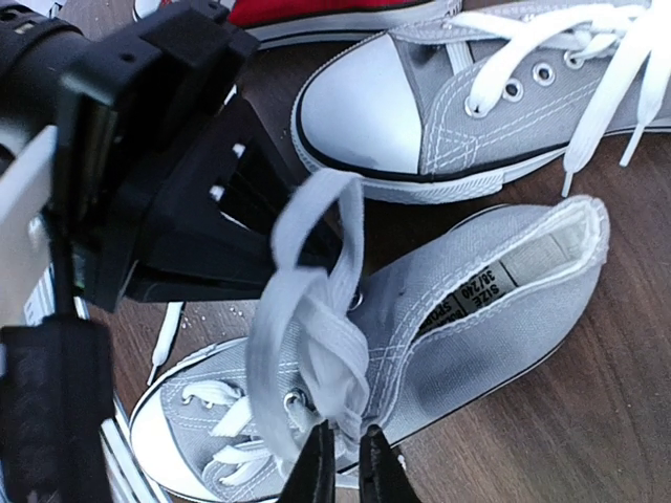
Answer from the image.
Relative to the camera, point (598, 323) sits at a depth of 131 mm.
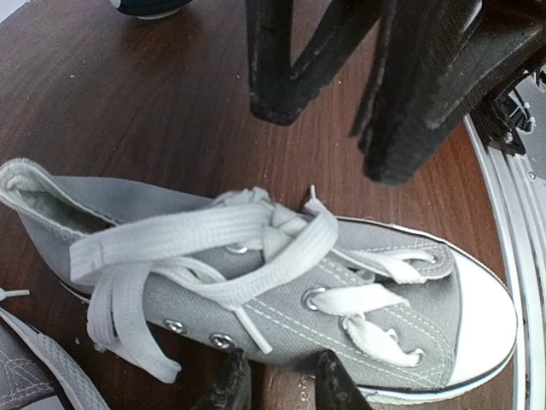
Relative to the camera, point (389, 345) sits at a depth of 89 mm.
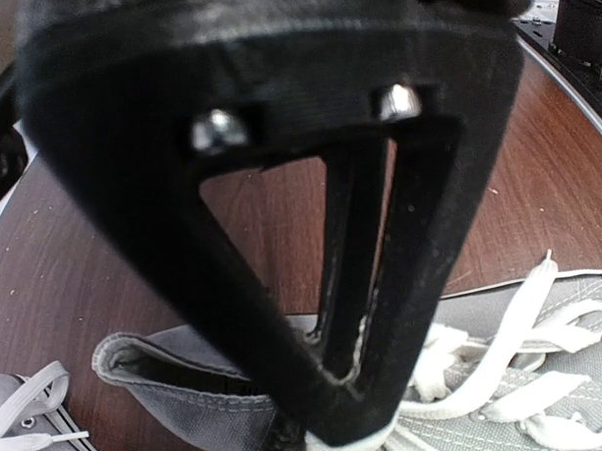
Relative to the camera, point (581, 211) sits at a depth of 150 mm.
